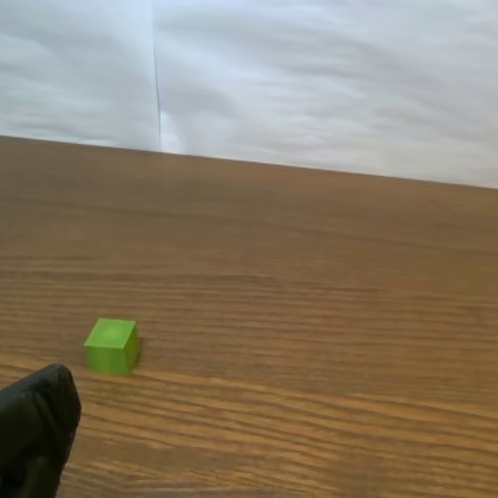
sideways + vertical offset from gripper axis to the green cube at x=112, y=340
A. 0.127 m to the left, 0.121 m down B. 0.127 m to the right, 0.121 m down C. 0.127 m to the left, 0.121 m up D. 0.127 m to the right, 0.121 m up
A. 0.127 m to the left, 0.121 m down
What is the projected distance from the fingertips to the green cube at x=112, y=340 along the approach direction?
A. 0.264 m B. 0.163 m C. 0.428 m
B. 0.163 m
